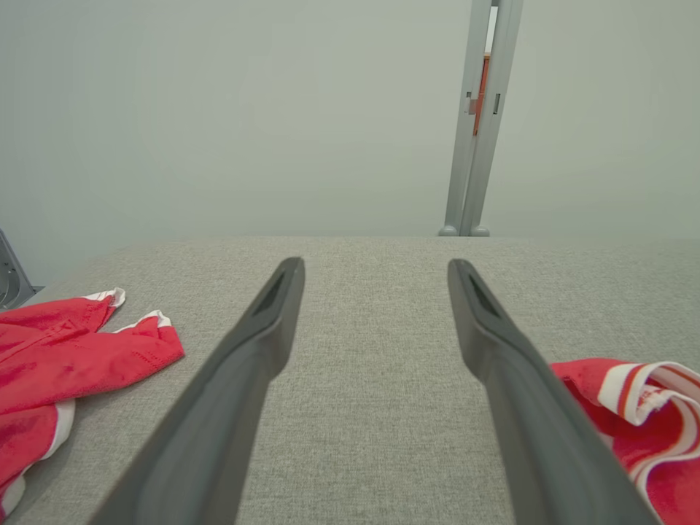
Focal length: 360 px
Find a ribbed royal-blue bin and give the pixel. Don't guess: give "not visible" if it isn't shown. not visible
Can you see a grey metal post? yep
